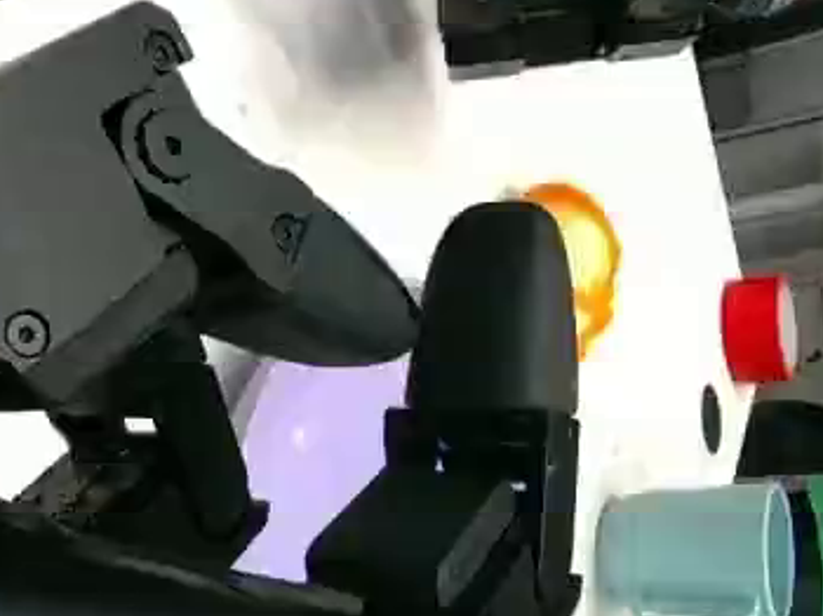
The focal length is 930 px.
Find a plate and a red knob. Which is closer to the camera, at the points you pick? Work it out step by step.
Plate: at (299, 452), depth ~ 28.9 cm
Red knob: at (755, 327), depth ~ 77.8 cm
Depths: 28.9 < 77.8
Closer: plate
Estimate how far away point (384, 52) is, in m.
0.357
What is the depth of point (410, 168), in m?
0.369
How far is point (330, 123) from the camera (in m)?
0.324
